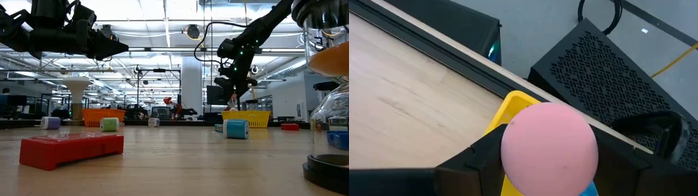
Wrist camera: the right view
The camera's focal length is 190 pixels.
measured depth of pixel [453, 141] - 7.5 in.
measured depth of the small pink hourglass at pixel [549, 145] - 3.2 in.
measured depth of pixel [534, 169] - 3.1 in.
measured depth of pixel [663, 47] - 47.7 in.
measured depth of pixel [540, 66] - 20.2 in.
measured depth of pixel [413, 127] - 7.5 in.
